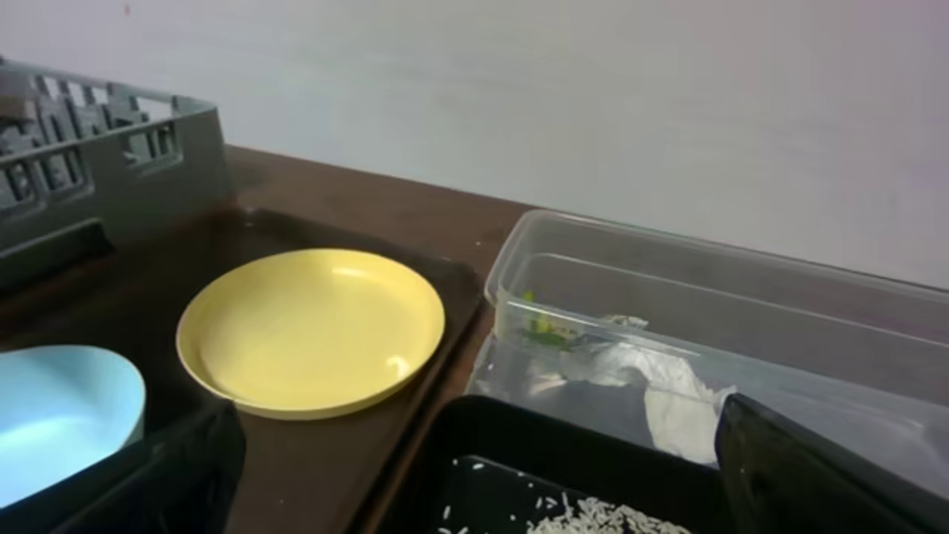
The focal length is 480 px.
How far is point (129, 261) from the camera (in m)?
0.42
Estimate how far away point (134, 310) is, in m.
0.37
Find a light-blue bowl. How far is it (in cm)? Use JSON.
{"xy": [70, 384], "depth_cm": 27.8}
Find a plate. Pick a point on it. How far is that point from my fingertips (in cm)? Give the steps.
Where the fingertips would meet: pixel (469, 441), depth ≈ 9.5 cm
Plate: pixel (312, 331), depth ≈ 36.3 cm
Forward = object depth - fingertip depth = 36.3 - 9.5 = 26.8 cm
Right of the fingertips ≈ -11.9 cm
Down from the fingertips ≈ 1.5 cm
Distance = √(forward² + right² + down²) = √(26.8² + (-11.9)² + 1.5²) = 29.4 cm
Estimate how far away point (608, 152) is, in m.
0.56
